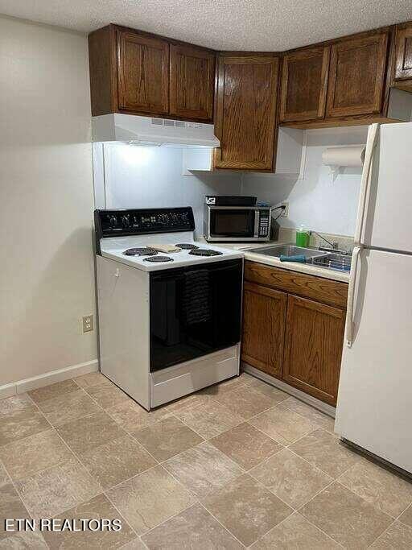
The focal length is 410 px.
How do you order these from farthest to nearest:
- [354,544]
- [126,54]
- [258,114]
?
[258,114]
[126,54]
[354,544]

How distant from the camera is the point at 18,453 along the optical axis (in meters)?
2.15

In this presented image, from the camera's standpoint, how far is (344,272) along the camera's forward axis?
2.39m

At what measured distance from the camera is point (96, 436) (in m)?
2.31

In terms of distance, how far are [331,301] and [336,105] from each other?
1217 mm

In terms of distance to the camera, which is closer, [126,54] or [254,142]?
[126,54]

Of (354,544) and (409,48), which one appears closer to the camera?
(354,544)

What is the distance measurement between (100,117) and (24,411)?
188cm

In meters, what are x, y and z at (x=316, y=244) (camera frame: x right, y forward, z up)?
(0.84, 3.13, 0.23)

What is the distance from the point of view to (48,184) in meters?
2.62

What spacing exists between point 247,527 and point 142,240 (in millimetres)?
1912

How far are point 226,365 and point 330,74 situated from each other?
203 centimetres

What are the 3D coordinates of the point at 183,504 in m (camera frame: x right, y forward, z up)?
(-0.10, 1.85, -1.03)

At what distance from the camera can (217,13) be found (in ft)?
7.11

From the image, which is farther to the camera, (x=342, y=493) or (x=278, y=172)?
(x=278, y=172)

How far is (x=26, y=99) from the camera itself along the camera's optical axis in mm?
2449

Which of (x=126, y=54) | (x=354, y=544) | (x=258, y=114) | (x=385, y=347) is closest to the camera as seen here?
(x=354, y=544)

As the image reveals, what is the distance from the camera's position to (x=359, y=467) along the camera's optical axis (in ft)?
6.93

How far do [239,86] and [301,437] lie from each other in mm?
2322

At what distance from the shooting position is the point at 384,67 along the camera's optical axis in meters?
2.30

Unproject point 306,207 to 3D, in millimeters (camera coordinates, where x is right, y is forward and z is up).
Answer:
(781, 3184, 523)

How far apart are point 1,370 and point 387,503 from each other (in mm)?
2316

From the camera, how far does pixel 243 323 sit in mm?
2977
